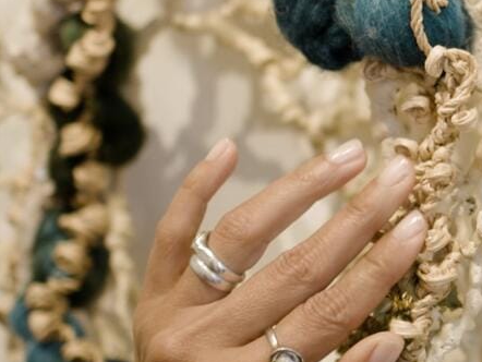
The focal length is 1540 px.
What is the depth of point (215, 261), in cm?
67.0
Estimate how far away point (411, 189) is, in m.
0.632
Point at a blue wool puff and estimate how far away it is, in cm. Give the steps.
Location: (393, 21)
Opposite edges: (336, 11), (473, 32)
Span in pixels = √((473 − 336)² + (32 − 11)²) = 139 px
Real span ≈ 5.6 cm
Distance from the camera = focal length × real span ÷ span in pixels = 1540 × 5.6 ÷ 139 = 62.0 cm
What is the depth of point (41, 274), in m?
0.827
